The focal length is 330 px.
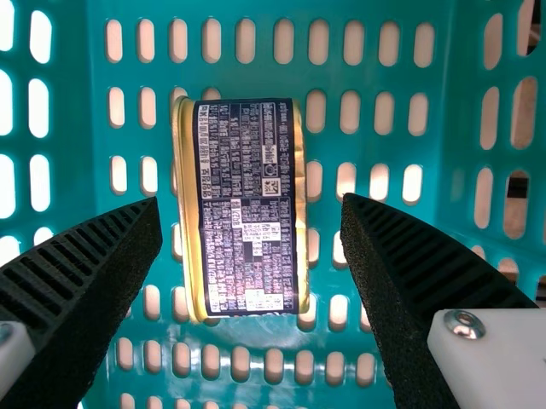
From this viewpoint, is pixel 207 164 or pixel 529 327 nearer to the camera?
pixel 529 327

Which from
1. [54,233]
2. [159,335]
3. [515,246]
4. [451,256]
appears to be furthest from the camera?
[159,335]

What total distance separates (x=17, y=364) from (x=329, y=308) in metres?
0.158

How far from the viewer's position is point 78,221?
17.9 cm

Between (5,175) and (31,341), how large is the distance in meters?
0.108

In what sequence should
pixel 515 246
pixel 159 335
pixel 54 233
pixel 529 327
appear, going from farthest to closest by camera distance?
1. pixel 159 335
2. pixel 54 233
3. pixel 515 246
4. pixel 529 327

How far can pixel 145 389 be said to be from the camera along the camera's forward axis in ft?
0.675

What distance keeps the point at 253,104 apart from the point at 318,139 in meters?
0.057

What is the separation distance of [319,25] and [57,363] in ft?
0.575

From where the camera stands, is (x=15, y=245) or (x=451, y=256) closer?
(x=451, y=256)

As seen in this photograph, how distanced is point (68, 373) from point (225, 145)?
0.283 ft

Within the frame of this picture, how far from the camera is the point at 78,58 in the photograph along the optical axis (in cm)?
17.2

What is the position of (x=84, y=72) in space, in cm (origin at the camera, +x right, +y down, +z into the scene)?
(-10.0, -6.7, 17.6)

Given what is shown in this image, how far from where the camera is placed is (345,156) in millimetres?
180

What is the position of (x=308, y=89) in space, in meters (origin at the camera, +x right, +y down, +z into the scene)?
(0.019, -0.058, 0.176)

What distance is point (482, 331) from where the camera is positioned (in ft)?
0.209

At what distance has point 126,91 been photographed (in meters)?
0.181

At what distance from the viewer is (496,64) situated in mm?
141

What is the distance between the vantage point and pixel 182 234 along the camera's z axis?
0.134 meters

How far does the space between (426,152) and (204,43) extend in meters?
0.132

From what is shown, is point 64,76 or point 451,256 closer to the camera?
point 451,256

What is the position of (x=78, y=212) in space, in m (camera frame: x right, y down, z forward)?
(-0.105, 0.007, 0.178)

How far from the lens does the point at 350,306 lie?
0.630ft
